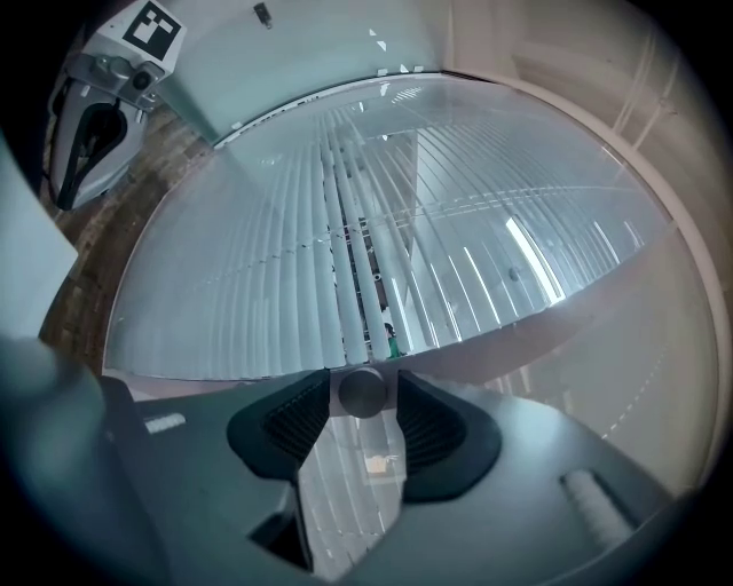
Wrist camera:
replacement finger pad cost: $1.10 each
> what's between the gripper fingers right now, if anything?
a round grey knob
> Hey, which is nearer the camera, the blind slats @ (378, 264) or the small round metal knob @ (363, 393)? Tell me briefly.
the small round metal knob
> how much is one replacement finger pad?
$1.10
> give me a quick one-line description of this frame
A fisheye wrist view of a black-fingered gripper at a round knob in front of a window with slatted blinds, with another gripper bearing a black-and-white marker at upper left.
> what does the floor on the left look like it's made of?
It looks like brown wood or wood-effect planks.
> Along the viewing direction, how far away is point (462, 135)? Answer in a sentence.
I'd say 262 mm.
